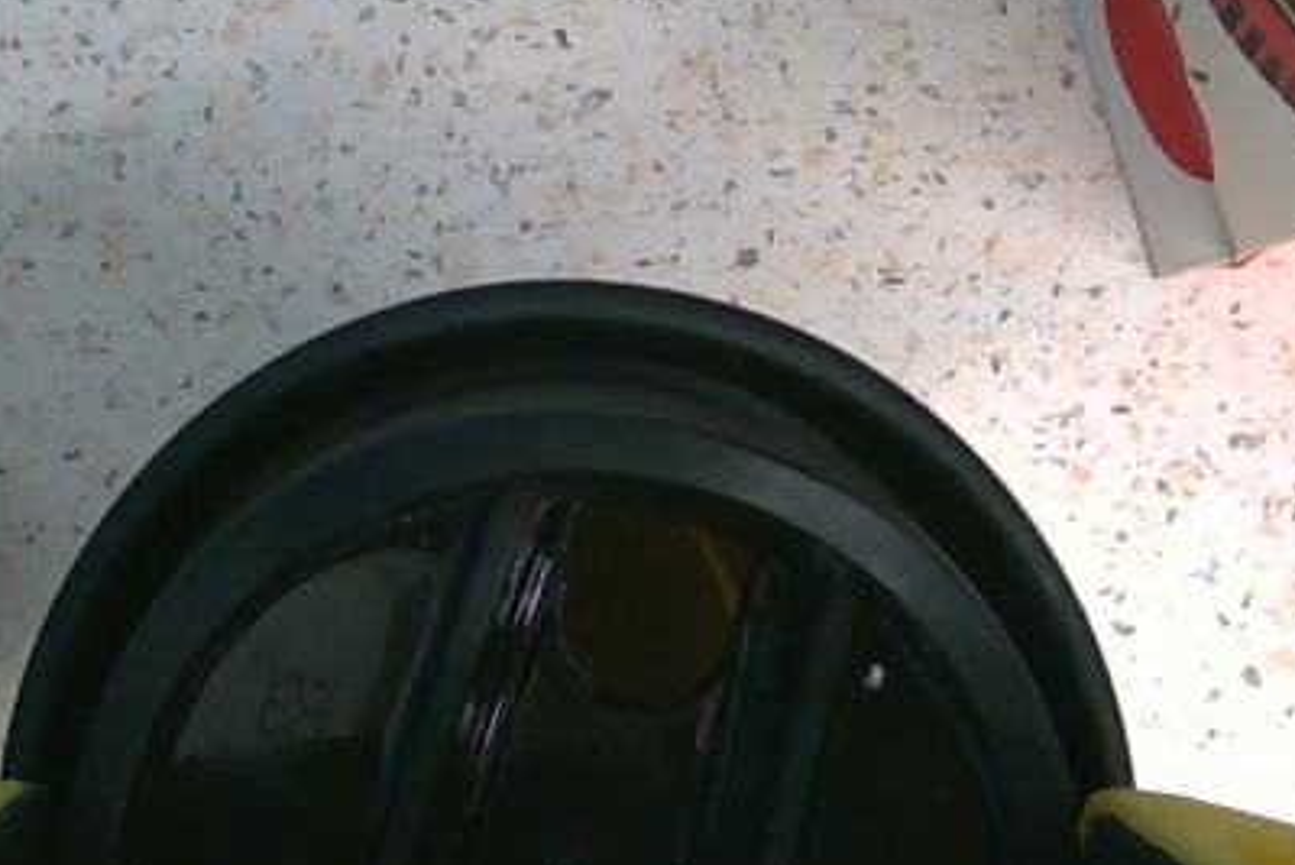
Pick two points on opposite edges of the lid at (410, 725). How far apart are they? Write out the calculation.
True span ~ 8.1 cm
Edges: (17, 725), (1118, 725)
Span in pixels = 1118 - 17 = 1101 px
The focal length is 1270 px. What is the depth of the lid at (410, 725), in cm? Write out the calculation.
Depth = focal length * true span / span in pixels = 1270 * 8.1 / 1101 = 9.3 cm
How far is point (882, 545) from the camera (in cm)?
8.3
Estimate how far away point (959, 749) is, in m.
0.085
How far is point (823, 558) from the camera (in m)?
0.084
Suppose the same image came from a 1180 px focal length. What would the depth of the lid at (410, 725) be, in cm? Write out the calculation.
Depth = focal length * true span / span in pixels = 1180 * 8.1 / 1101 = 8.7 cm
